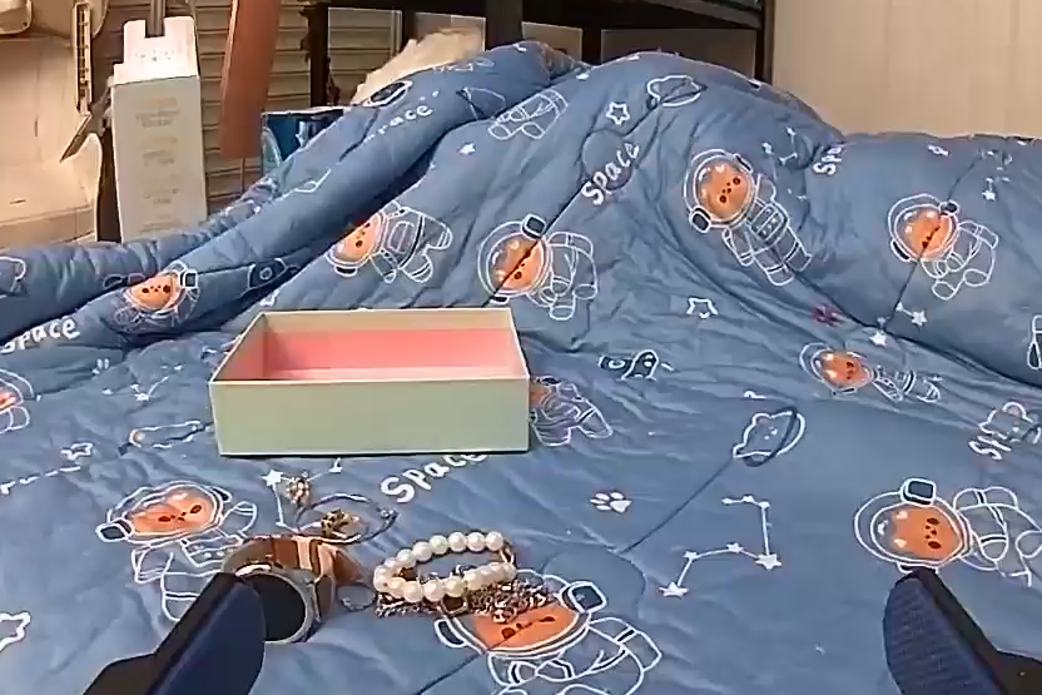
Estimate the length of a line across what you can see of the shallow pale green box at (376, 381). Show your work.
Physical size ≈ 19.5 cm
Edge pixels: (210, 383), (529, 380)
Apparent size = √((529 − 210)² + (383 − 380)²) = 319 px
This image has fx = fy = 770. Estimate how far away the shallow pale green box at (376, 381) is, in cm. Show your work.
Depth = focal length × physical size ÷ apparent size = 770 × 19.5 ÷ 319 = 47.1 cm
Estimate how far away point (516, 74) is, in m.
0.866
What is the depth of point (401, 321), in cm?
58.3
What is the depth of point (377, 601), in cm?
33.0
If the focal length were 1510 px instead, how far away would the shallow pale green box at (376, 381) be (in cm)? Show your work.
Depth = focal length × physical size ÷ apparent size = 1510 × 19.5 ÷ 319 = 92.3 cm
